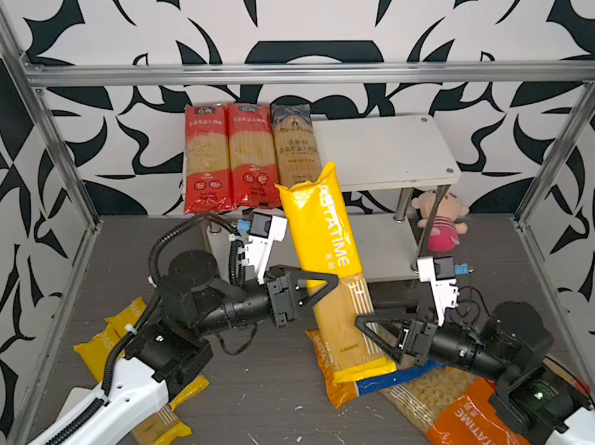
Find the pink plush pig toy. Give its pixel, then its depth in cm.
(449, 226), 114.7 cm
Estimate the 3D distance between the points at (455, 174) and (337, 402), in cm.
47.7
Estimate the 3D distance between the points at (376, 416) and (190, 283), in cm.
55.2
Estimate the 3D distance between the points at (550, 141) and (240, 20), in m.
0.790
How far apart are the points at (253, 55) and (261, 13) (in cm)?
8.5
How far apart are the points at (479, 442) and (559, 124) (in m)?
0.759
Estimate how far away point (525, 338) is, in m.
0.516
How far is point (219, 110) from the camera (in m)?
0.912
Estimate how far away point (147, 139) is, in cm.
110.2
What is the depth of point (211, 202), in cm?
74.9
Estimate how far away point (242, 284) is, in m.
0.589
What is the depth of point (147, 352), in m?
0.532
